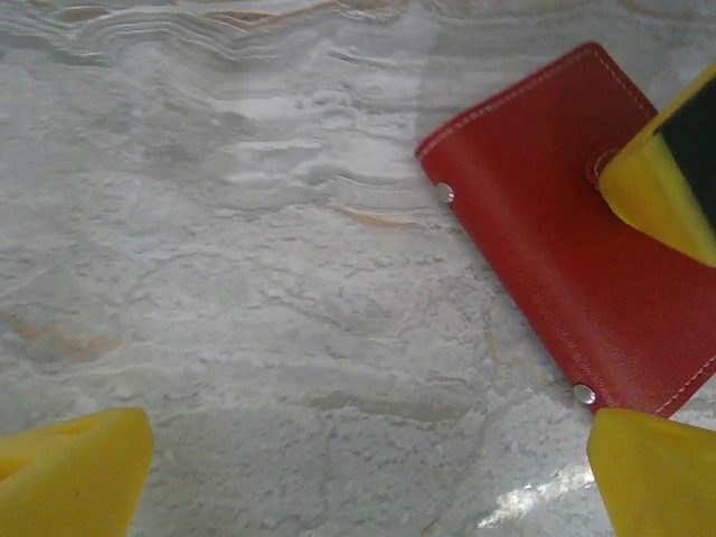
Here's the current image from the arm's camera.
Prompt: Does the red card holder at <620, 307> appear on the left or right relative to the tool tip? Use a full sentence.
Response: The red card holder at <620, 307> lies to the gripper's right.

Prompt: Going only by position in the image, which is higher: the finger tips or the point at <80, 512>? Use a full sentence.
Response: In the image, the finger tips appear higher than the point at <80, 512>.

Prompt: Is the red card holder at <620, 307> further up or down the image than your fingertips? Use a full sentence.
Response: In the image, the red card holder at <620, 307> appears further up.

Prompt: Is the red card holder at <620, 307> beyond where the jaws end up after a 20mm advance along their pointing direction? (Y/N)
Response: Y

